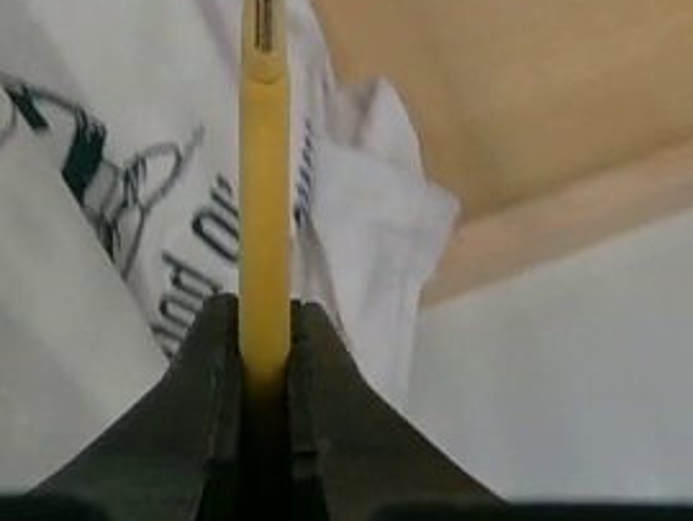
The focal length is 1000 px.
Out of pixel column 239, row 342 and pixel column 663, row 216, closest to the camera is pixel column 239, row 342.
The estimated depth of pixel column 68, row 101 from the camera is 41.7cm.
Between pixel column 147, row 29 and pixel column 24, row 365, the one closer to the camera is pixel column 24, row 365.
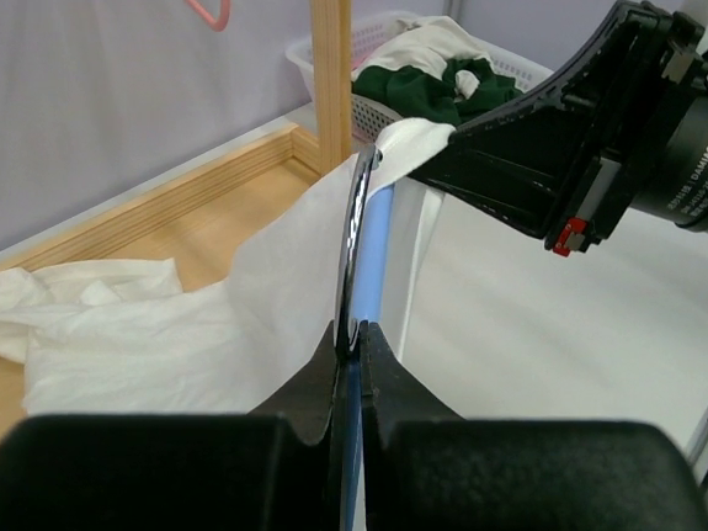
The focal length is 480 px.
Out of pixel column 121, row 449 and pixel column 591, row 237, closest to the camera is pixel column 121, row 449.
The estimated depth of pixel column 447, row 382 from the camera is 47.1cm.
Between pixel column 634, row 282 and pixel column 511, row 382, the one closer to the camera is pixel column 511, row 382.
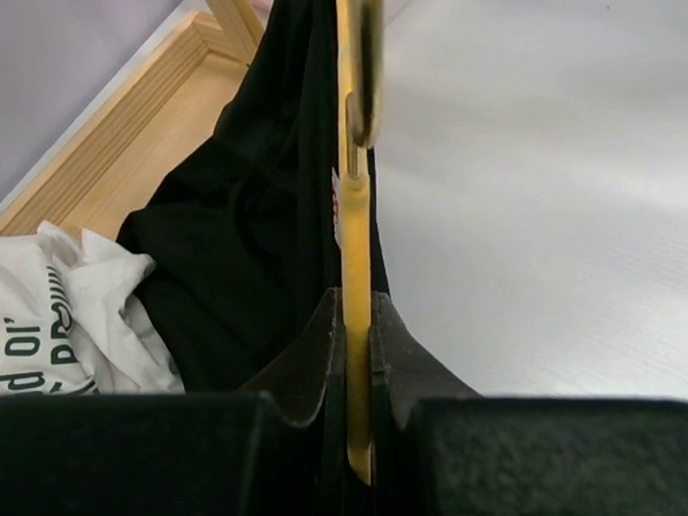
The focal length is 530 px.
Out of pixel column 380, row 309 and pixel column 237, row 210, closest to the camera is pixel column 380, row 309.
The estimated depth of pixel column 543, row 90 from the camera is 47.8cm.
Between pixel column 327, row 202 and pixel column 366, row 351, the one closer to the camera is pixel column 366, row 351.
